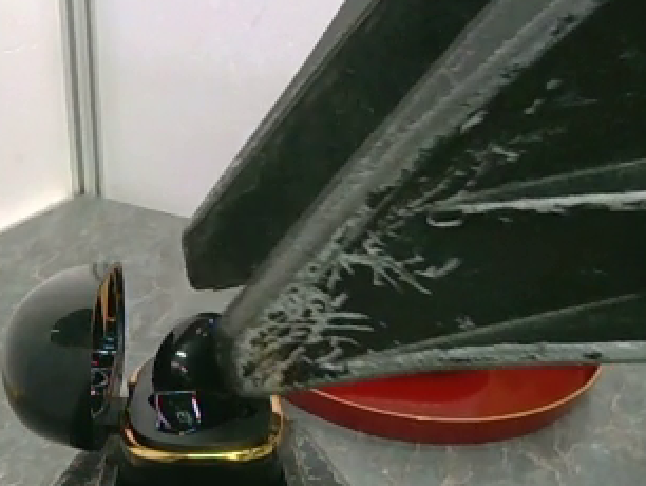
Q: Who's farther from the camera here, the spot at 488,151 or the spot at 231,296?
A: The spot at 231,296.
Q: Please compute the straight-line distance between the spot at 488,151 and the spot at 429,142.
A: 8 mm.
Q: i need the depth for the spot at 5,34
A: 875 mm.
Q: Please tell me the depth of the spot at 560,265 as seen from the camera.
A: 120 mm.
